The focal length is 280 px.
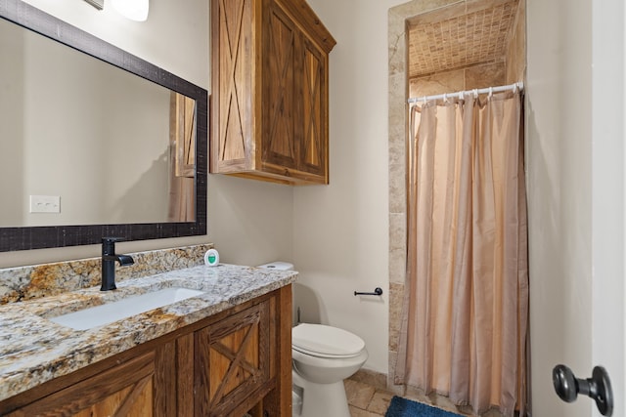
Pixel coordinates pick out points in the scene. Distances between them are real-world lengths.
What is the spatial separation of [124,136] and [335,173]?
1.36 meters

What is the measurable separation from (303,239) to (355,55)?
1450 mm

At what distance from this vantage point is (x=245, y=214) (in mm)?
1828

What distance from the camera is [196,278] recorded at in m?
1.18

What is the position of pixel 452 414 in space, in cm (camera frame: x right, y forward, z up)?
(84, 171, -125)

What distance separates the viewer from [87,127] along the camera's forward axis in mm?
1087

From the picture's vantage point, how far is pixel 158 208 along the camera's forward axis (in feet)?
4.34

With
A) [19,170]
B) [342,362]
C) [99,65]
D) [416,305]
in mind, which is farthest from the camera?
[416,305]

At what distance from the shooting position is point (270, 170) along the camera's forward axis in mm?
1535

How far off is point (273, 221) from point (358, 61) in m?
1.33

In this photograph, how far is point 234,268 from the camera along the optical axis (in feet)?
4.62

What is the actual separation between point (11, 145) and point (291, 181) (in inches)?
57.2

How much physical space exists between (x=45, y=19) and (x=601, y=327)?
165 centimetres

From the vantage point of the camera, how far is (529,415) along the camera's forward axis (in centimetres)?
158

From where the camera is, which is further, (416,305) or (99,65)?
(416,305)

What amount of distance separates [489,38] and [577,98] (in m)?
1.98

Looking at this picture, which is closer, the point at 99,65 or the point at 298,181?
the point at 99,65

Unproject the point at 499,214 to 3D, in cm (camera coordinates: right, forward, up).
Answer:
(110, 167, -3)

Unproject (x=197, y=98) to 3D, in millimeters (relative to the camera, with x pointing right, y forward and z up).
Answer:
(-601, 1471, 573)

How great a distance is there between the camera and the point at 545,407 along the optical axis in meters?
1.27

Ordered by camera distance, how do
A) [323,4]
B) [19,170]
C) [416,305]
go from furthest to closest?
[323,4] → [416,305] → [19,170]

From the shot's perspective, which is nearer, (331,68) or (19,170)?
(19,170)

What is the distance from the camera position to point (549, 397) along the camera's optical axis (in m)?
1.20
